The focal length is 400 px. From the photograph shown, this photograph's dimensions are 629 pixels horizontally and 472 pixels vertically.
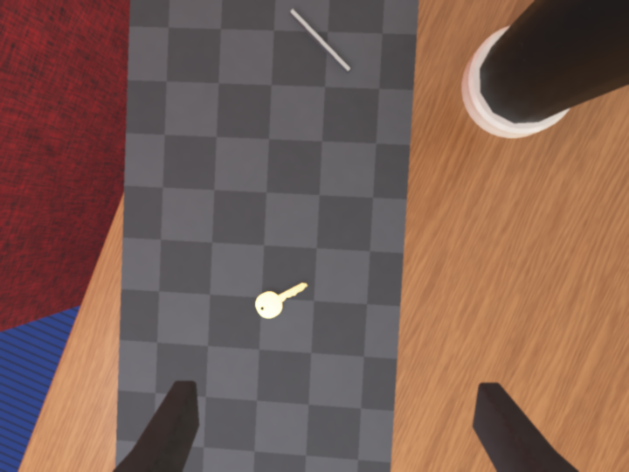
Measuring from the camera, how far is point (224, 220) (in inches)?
14.42

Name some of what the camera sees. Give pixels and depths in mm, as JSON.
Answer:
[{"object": "key", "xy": [275, 301], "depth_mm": 363}]

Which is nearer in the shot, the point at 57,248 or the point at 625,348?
the point at 625,348

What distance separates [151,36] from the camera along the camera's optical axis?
14.31 inches

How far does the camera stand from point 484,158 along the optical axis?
35.3 cm

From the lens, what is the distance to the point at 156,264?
37.1 cm

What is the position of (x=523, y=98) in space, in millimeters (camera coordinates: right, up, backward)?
(148, 97, -283)

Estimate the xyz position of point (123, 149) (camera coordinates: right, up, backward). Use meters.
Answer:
(-0.452, 0.204, -0.950)

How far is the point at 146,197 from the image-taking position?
1.212ft

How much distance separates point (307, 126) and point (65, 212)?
706 millimetres

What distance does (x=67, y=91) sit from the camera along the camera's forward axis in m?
0.71

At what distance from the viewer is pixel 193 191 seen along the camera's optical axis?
367mm

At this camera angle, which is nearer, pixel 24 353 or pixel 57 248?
pixel 57 248

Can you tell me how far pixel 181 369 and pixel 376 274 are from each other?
7.95 inches

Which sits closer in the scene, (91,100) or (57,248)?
(91,100)

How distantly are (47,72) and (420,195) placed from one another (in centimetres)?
65.2

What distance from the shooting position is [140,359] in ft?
1.23

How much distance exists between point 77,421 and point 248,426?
16.5 centimetres
